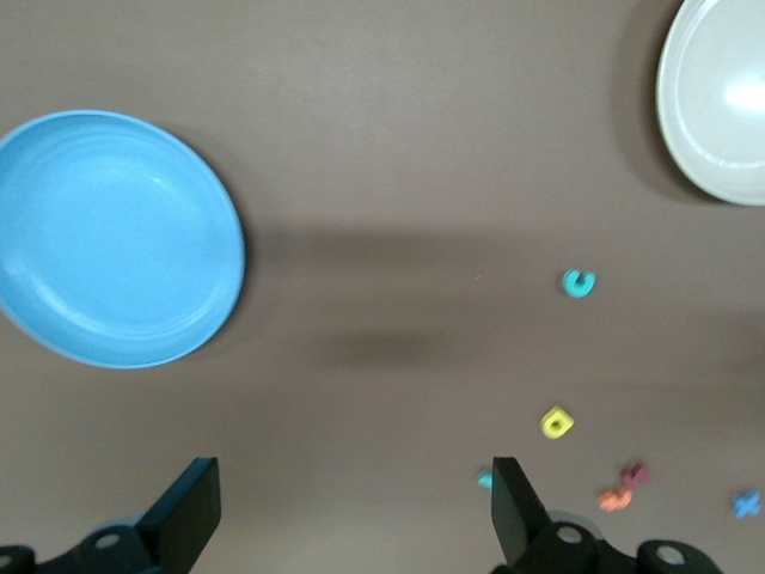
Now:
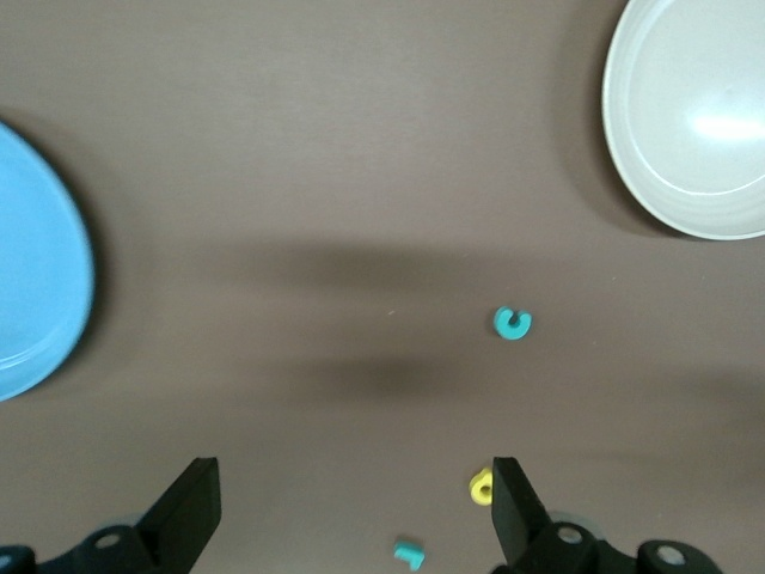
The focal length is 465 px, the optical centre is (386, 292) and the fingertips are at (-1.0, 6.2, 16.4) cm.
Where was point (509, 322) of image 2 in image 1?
[576, 281]
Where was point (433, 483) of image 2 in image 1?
[511, 421]
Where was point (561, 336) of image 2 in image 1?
[619, 292]
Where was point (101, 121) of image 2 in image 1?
[243, 130]
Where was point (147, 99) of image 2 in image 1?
[280, 110]
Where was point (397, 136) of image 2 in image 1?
[481, 130]
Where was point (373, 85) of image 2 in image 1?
[462, 88]
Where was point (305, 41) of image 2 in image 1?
[407, 55]
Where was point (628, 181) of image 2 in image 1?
[677, 158]
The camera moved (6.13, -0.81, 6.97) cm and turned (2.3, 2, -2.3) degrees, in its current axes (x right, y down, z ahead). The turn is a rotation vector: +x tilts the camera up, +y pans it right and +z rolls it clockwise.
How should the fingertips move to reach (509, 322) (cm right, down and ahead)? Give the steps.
Same point in image 1: (576, 281)
Lens distortion: small
With the camera's turn undone = (576, 281) rotated by (-2.3, -2, 2.3) degrees = (557, 307)
Disparity in x = 557 - 509 = 48 px
Pixels from centre = 557 - 386 = 171 px
Depth = (focal length * move right - pixels from centre * move ahead) / disparity = (465 * 6.13 - 171 * 6.97) / 48 = (2850.45 - 1191.87) / 48 = 1658.58 / 48 = 34.6 cm
Right of the camera = (x - centre x) * depth / focal length = (509 - 386) * 34.6 / 465 = 9.2 cm
Down from the camera = (y - centre y) * depth / focal length = (322 - 292) * 34.6 / 465 = 2.2 cm
Offset = (right, down, depth) - fingertips = (9.2, 2.2, 34.6) - (-1.0, 6.2, 16.4) = (10.2, -4.0, 18.2) cm
If I closed now, would that point be between the fingertips? no
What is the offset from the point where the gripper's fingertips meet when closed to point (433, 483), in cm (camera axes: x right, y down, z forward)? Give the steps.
Same point in image 1: (511, 421)
Lens distortion: small
With the camera's turn undone = (511, 421) rotated by (-2.3, -2, 2.3) degrees = (490, 445)
Disparity in x = 490 - 433 = 57 px
Pixels from centre = 490 - 386 = 104 px
Depth = (focal length * move right - pixels from centre * move ahead) / disparity = (465 * 6.13 - 104 * 6.97) / 57 = (2850.45 - 724.88) / 57 = 2125.57 / 57 = 37.3 cm
Right of the camera = (x - centre x) * depth / focal length = (433 - 386) * 37.3 / 465 = 3.8 cm
Down from the camera = (y - centre y) * depth / focal length = (483 - 292) * 37.3 / 465 = 15.3 cm
Offset = (right, down, depth) - fingertips = (3.8, 15.3, 37.3) - (-1.0, 6.2, 16.4) = (4.8, 9.1, 20.9) cm
If I closed now, would that point be between the fingertips? no
